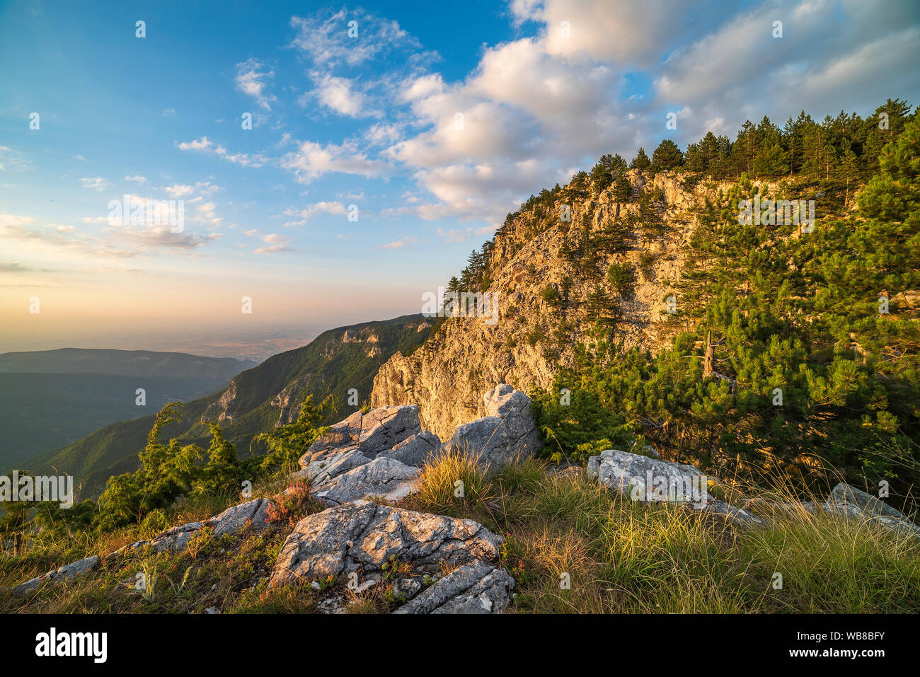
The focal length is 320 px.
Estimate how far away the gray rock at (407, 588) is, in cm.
331.1
